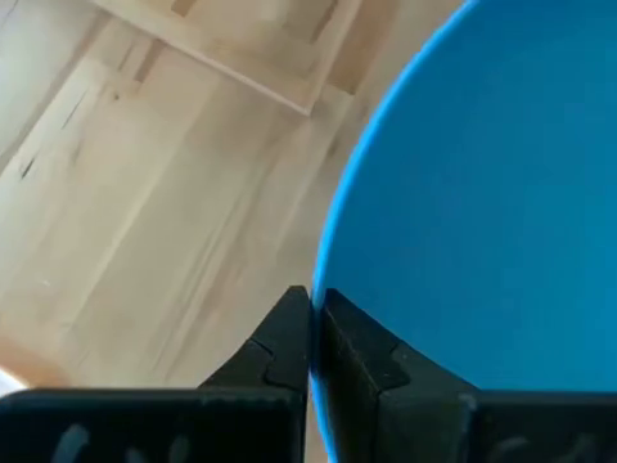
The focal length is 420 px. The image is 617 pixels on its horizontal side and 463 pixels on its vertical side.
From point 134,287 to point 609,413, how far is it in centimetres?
25.8

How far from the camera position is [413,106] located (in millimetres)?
108

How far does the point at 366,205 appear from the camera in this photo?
0.357ft

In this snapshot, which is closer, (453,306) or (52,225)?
(453,306)

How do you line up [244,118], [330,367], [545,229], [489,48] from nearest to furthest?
[330,367], [489,48], [545,229], [244,118]

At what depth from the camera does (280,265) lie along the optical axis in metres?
0.276

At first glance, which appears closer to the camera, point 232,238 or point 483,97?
point 483,97

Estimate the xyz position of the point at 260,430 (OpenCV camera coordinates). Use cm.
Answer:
(-0.4, 1.7, 3.5)

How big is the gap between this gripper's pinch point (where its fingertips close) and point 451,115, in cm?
6.4

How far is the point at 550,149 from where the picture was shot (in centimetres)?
13.5

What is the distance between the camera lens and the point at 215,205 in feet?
0.902

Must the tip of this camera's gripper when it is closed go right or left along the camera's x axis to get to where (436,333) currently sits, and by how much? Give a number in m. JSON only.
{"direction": "right", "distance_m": 0.036}

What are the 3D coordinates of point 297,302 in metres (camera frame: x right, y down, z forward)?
(-0.003, 0.016, 0.093)

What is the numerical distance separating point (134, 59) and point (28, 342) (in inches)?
7.78

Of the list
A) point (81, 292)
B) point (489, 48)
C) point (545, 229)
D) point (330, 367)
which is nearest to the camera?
point (330, 367)

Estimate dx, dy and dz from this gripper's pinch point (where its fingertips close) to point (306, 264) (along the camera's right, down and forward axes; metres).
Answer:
(-0.004, 0.002, 0.170)

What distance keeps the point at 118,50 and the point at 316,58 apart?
0.141m

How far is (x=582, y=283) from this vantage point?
150 millimetres

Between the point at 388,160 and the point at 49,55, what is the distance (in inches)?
10.76

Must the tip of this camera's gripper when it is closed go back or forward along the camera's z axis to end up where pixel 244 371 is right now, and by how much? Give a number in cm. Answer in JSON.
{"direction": "back", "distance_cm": 4.7}

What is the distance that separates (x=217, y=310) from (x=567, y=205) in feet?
0.645

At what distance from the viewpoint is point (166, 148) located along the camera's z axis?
0.275 metres

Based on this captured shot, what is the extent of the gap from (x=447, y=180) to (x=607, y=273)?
79 mm

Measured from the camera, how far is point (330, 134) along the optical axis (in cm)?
30.0

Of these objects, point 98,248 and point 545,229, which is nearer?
point 545,229

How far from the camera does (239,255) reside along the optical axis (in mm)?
272

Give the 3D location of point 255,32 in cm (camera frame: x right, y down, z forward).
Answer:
(-3.9, -14.5, 30.3)
